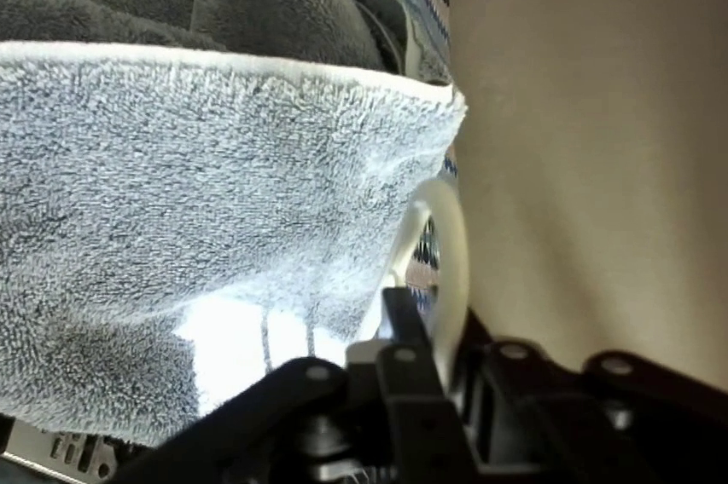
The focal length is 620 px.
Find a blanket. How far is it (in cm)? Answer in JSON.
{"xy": [60, 207], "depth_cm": 21.9}
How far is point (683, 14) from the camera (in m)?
1.434
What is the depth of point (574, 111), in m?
1.524
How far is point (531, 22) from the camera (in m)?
1.575
